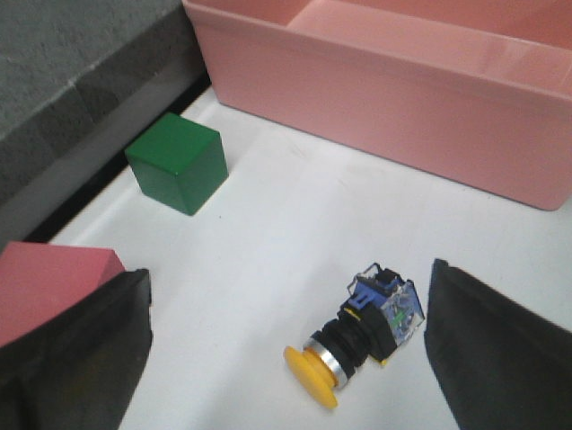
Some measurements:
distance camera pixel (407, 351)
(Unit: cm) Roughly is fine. 26 centimeters
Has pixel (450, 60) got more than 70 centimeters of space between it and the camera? no
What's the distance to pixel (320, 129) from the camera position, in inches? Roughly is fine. 14 inches
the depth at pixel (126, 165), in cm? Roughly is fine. 37 centimeters
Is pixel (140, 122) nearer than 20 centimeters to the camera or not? no
